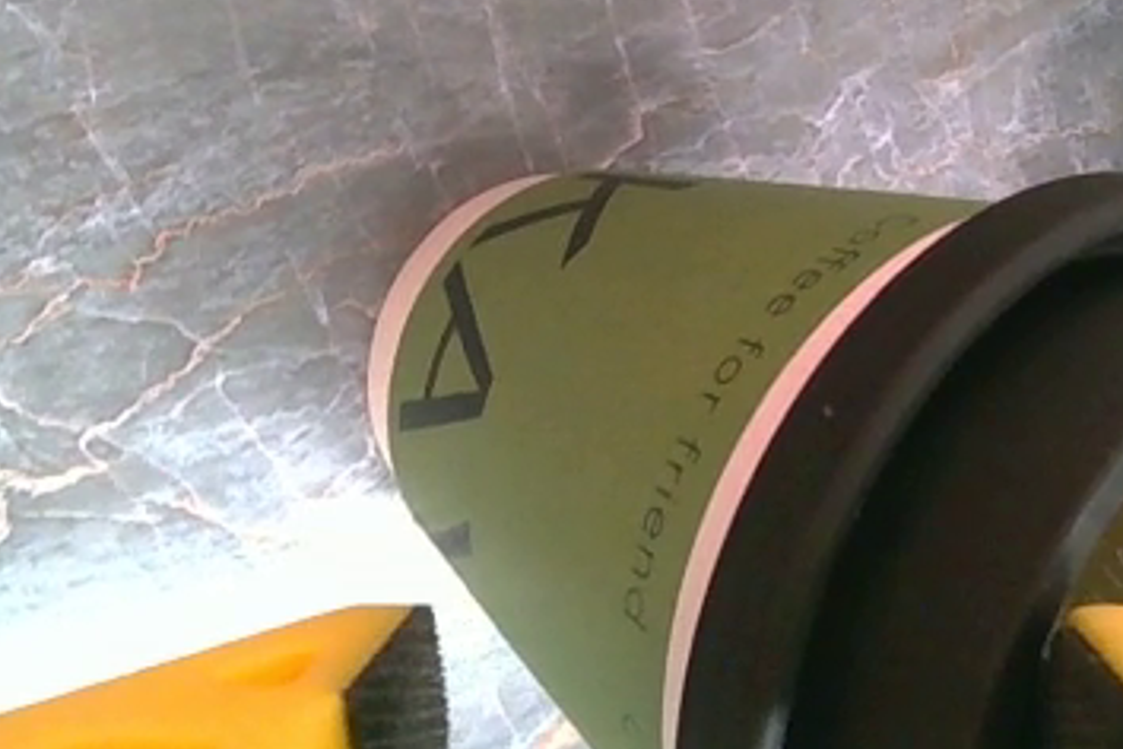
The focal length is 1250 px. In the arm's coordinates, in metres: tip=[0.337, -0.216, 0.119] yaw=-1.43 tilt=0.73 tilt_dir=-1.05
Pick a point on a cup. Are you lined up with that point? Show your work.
Cup: pixel (766, 458)
Spot straight below the gripper: (742, 661)
Error right in the image ≈ 0.006 m
Error up in the image ≈ 0.013 m
Image right, in the arm's axes = (cos(yaw), sin(yaw)) = (cos(-1.43), sin(-1.43)) = (0.140, -0.990)
Image up, in the arm's axes = (-sin(yaw), cos(yaw)) = (0.990, 0.140)
Move = error right · image right + error up · image up = 0.006 · (0.140, -0.990) + 0.013 · (0.990, 0.140) = (0.014, -0.004) m
Target = tip + move = (0.337, -0.216) + (0.014, -0.004) = (0.351, -0.220) m
Length of the move = √(0.014² + (-0.004)²) = 0.015 m
Lined up (within 0.02 m)? 0.015 < 0.02, so yes
